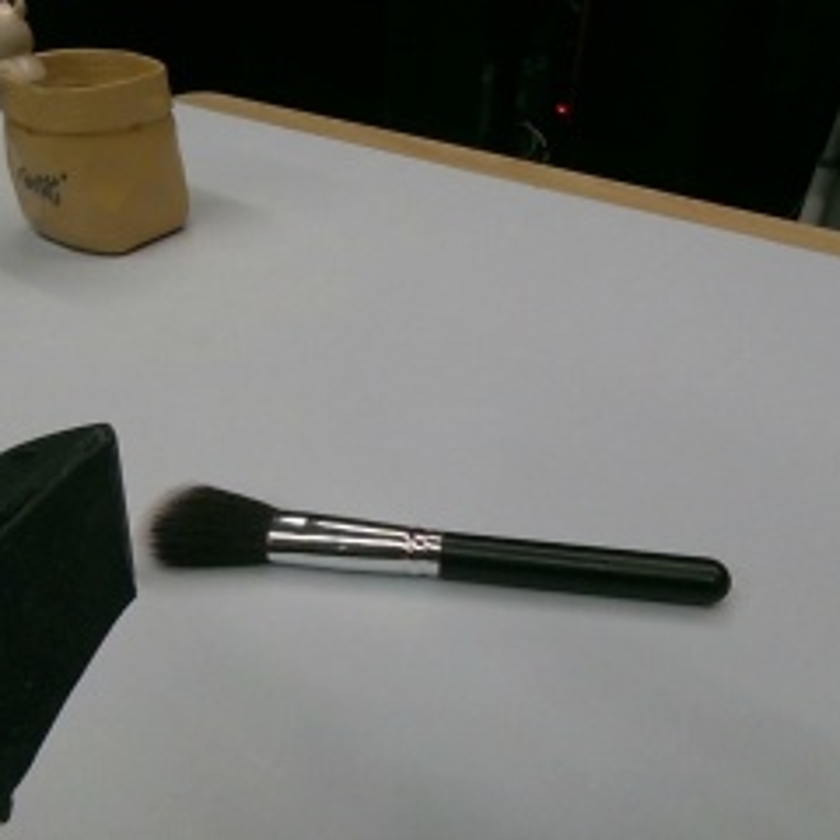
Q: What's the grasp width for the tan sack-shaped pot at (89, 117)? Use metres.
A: 0.078
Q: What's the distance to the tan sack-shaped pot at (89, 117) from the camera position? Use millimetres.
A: 325
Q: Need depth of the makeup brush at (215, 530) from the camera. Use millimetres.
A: 197
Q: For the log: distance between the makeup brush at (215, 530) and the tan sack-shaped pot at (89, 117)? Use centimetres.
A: 22.3
